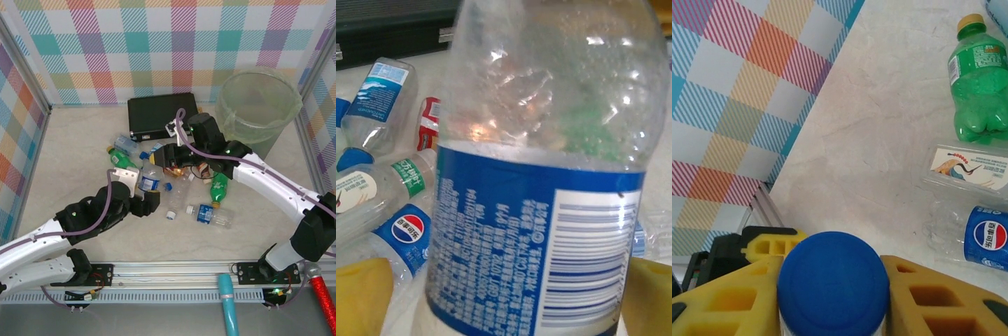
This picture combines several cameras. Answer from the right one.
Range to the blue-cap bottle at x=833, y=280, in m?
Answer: 0.069 m
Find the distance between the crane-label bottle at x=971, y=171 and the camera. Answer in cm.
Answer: 27.5 cm
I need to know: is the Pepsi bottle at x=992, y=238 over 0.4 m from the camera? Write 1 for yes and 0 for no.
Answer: 0
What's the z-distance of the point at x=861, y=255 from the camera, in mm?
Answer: 73 mm
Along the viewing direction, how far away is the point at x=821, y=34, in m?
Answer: 0.624 m
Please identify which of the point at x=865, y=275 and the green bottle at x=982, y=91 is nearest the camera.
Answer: the point at x=865, y=275
